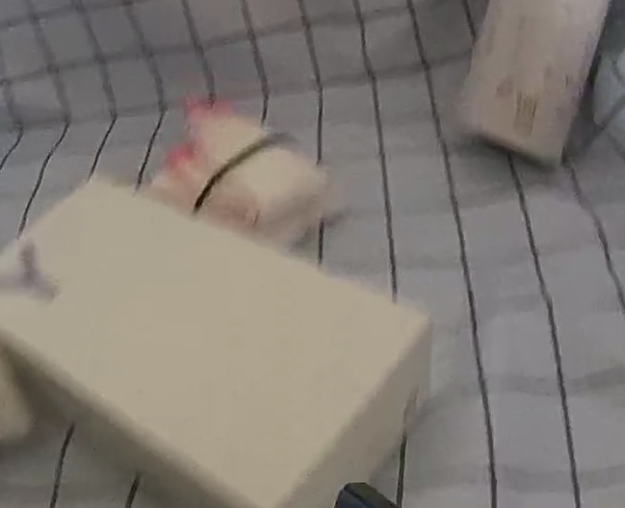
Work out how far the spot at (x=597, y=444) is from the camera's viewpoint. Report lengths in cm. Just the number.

24.9

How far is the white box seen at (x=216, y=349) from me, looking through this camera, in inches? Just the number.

9.5

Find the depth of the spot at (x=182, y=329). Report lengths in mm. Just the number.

250

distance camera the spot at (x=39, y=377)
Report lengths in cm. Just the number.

25.5

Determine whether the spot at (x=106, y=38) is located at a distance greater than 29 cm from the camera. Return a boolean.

true

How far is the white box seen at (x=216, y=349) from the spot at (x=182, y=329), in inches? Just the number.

0.6

